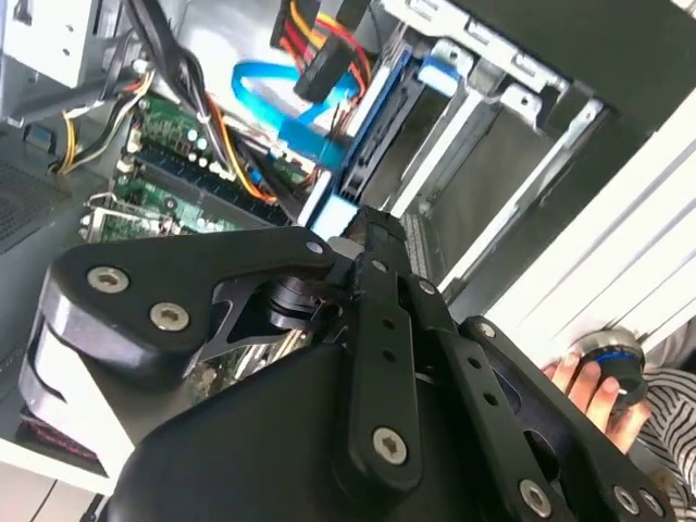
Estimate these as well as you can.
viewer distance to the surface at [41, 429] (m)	0.32
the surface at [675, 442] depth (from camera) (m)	0.68
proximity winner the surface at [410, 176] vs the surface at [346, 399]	surface at [346, 399]
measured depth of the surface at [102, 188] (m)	0.37
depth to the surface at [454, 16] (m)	0.16
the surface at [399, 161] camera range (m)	0.20
